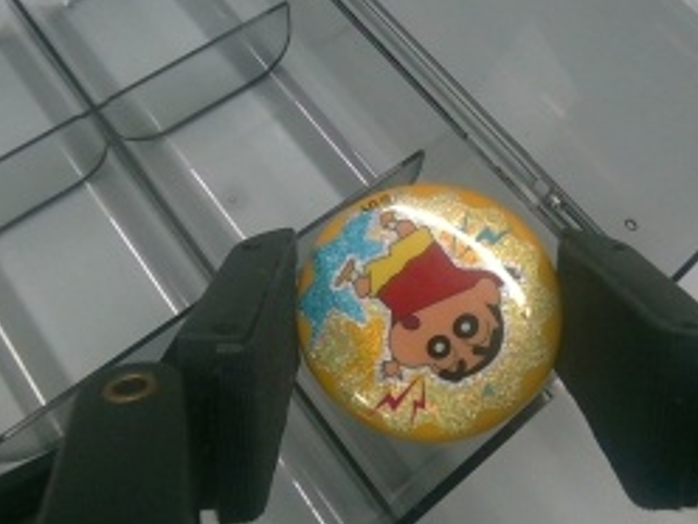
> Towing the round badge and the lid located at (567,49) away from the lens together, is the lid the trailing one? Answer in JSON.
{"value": "no"}
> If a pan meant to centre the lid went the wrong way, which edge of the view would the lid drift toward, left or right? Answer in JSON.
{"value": "right"}
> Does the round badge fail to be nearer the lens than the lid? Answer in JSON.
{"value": "no"}
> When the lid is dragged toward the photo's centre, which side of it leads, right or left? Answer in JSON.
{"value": "left"}
